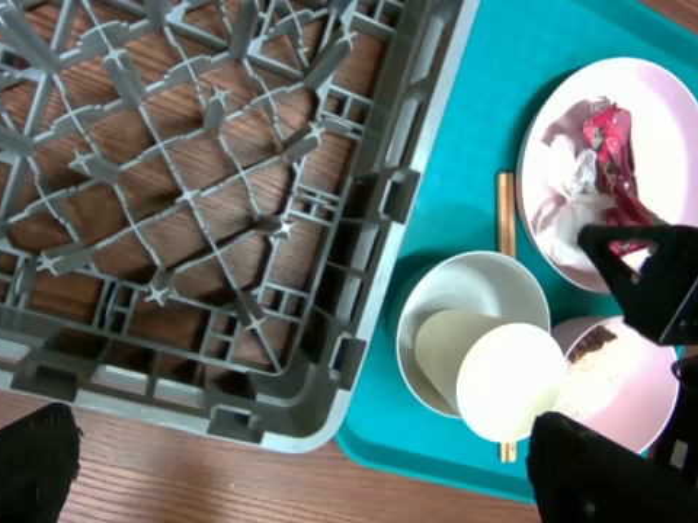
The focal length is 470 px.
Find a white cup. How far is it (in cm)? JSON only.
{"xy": [489, 358], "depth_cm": 28.7}
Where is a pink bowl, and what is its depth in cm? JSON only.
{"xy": [631, 420], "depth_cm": 39.4}
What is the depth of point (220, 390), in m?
0.30
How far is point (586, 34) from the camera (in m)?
0.38
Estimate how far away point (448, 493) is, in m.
0.40
